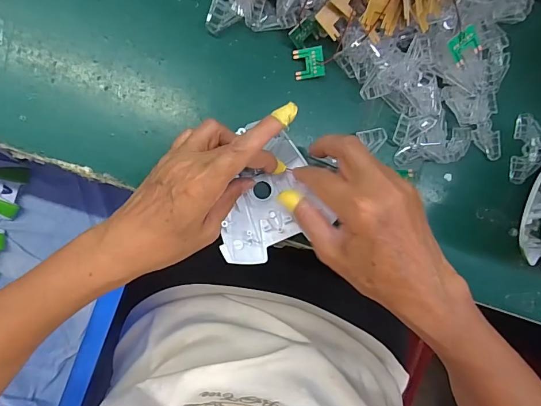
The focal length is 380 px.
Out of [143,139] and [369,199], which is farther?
[143,139]

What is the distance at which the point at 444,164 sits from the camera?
0.356 m

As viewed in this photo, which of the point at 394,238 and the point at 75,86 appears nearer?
the point at 394,238

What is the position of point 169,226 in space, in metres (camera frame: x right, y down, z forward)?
(-0.070, 0.016, 0.266)

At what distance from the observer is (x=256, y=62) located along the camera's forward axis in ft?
1.103

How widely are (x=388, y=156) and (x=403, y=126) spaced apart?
29 millimetres

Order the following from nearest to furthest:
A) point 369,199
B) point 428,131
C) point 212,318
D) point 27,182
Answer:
point 369,199 → point 428,131 → point 212,318 → point 27,182

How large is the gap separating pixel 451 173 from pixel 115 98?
1.017 feet

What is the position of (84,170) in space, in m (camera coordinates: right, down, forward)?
(-0.155, -0.027, 0.317)

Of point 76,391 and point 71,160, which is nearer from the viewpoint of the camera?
point 71,160

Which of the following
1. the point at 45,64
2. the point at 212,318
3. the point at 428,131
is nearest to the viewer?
the point at 45,64

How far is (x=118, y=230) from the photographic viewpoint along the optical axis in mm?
268

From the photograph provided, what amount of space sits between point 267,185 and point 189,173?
3.56 inches

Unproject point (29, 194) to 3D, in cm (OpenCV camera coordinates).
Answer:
(-42.4, -1.5, 66.6)

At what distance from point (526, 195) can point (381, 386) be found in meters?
0.249

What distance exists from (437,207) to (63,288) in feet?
1.066

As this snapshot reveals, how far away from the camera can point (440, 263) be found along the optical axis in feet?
0.865

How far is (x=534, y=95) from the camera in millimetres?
380

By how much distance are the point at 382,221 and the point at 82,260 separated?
204 mm

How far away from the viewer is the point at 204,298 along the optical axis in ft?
1.447

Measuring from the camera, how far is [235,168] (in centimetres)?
26.3

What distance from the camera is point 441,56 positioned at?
337 millimetres

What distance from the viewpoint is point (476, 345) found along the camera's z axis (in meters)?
0.269
